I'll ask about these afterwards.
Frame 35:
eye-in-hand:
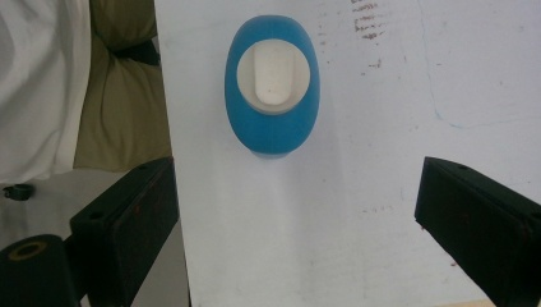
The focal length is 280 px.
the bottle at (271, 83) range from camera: 4.5 inches
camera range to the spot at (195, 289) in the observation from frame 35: 12.2 inches
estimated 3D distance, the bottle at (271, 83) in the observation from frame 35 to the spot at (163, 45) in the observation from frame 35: 9.9 inches
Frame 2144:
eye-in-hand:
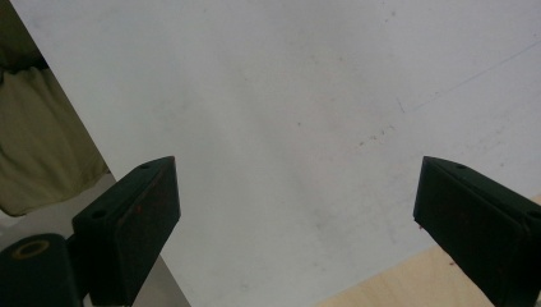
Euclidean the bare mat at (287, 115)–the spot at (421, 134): 4.7 inches
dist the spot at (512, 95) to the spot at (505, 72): 0.8 inches
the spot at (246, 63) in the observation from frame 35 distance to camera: 4.8 inches
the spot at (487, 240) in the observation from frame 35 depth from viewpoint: 2.7 inches
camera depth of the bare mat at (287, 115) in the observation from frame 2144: 9.5 inches
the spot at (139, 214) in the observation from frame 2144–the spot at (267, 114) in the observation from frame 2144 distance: 7.1 inches
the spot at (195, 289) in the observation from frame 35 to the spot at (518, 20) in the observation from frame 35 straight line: 18.8 inches
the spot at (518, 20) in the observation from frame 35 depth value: 12.5 inches
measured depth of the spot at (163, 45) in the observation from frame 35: 12.4 inches
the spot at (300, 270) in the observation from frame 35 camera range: 12.3 inches
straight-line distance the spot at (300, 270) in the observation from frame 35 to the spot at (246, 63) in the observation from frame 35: 10.3 inches
